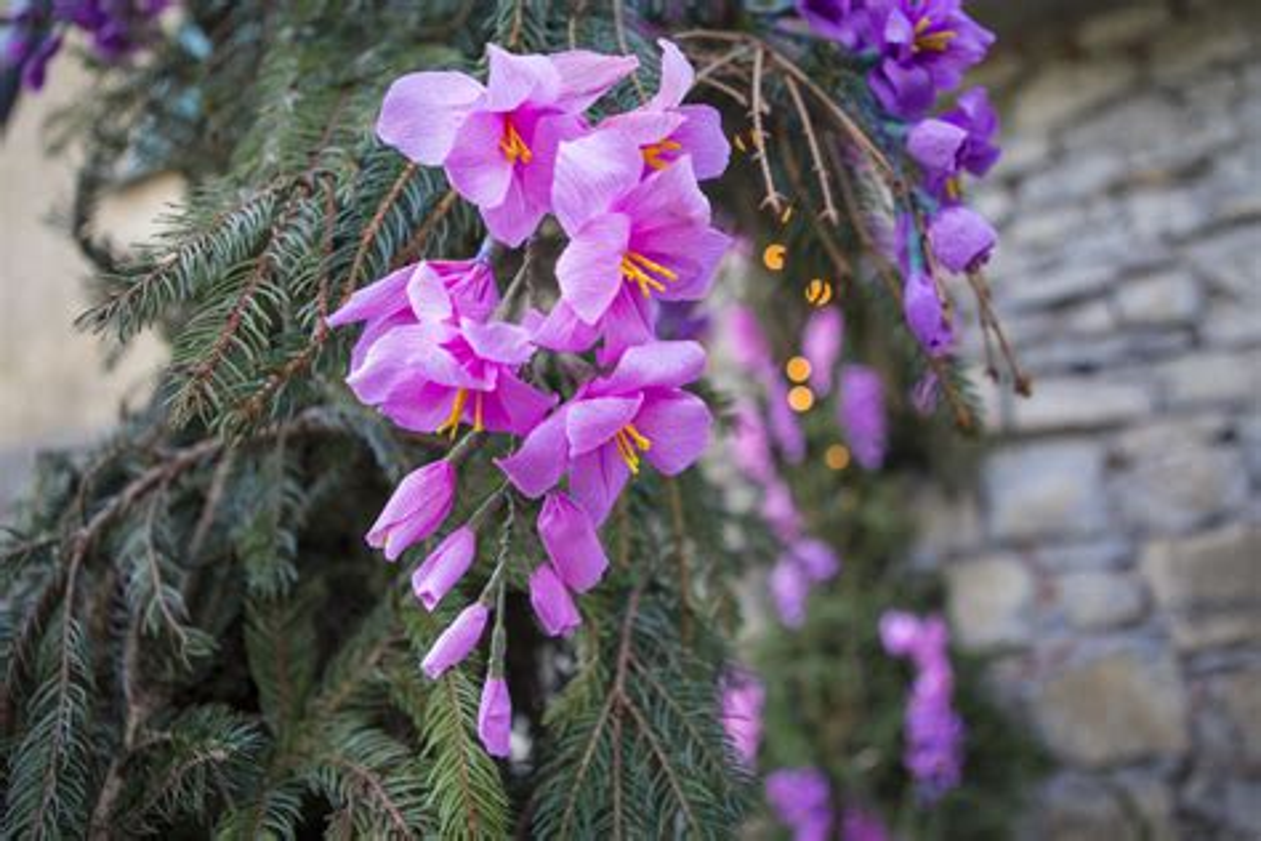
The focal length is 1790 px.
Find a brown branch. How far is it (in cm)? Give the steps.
Location: (762, 137)
Edges: (754, 54), (775, 211)
Span in pixels = √((775 - 754)² + (211 - 54)²) = 158 px
Physical span ≈ 7.6 cm
Depth = focal length · physical span / span in pixels = 1790 · 7.6 / 158 = 86.1 cm
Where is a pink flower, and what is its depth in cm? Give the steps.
Location: (498, 129)
Edges: (403, 153), (637, 65)
Span in pixels = √((637 - 403)² + (153 - 65)²) = 250 px
Physical span ≈ 11.1 cm
Depth = focal length · physical span / span in pixels = 1790 · 11.1 / 250 = 79.5 cm
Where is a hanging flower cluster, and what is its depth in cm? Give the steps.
Location: (597, 312)
Edges: (485, 743), (586, 51)
Span in pixels = √((586 - 485)² + (743 - 51)²) = 699 px
Physical span ≈ 30.9 cm
Depth = focal length · physical span / span in pixels = 1790 · 30.9 / 699 = 79.1 cm
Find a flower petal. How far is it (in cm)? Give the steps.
Location: (594, 267)
Edges: (578, 315), (610, 214)
Span in pixels = √((610 - 578)² + (315 - 214)²) = 106 px
Physical span ≈ 4.6 cm
Depth = focal length · physical span / span in pixels = 1790 · 4.6 / 106 = 77.7 cm
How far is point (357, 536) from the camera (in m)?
1.154
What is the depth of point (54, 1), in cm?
122.0
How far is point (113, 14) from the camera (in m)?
1.255
